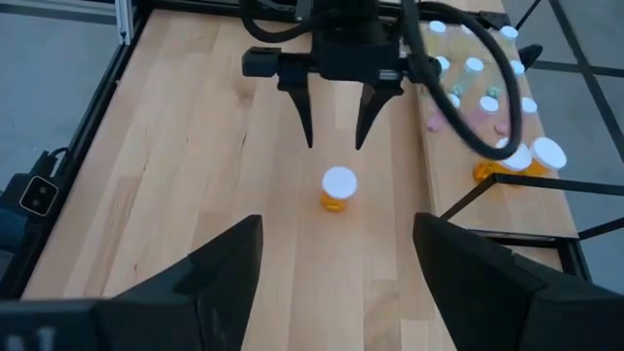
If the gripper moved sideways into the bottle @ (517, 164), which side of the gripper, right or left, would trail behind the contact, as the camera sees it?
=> left
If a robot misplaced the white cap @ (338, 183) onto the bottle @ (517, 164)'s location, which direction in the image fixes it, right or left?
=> left
